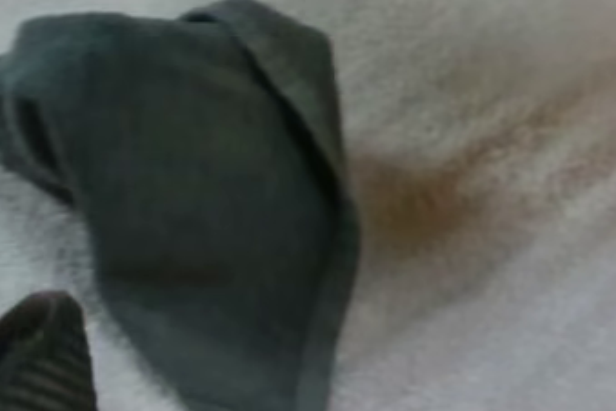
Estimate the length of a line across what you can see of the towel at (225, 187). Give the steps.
True span ≈ 12.2 cm
Edges: (100, 288), (336, 99)
Apparent span = √((336 - 100)² + (288 - 99)²) = 302 px
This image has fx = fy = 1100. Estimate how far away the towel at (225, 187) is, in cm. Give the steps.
Depth = focal length × true span / apparent span = 1100 × 12.2 / 302 = 44.4 cm
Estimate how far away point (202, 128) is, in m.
0.441
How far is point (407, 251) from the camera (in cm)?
50.1
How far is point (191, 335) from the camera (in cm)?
44.9
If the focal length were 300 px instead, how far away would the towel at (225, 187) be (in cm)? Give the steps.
Depth = focal length × true span / apparent span = 300 × 12.2 / 302 = 12.1 cm
